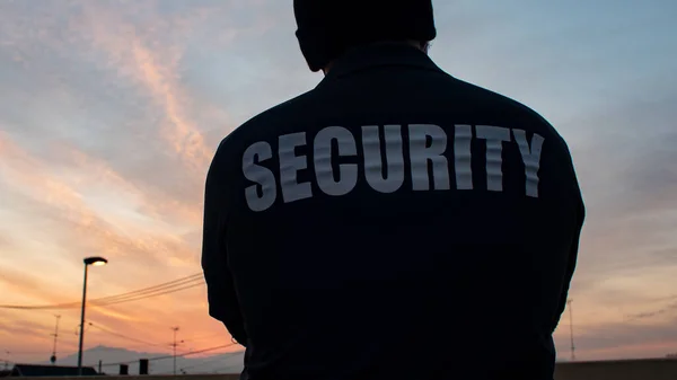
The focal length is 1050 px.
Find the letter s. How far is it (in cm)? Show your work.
Location: (258, 177)
Edges: (256, 142), (262, 210)
Apparent size = sqrt((262 - 256)**2 + (210 - 142)**2) = 68 px
Real size ~ 9.7 cm
Distance from the camera = focal length * real size / apparent size = 1050 * 9.7 / 68 = 149.8 cm
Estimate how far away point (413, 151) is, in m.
1.48
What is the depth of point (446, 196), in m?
1.45
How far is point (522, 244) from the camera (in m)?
1.46
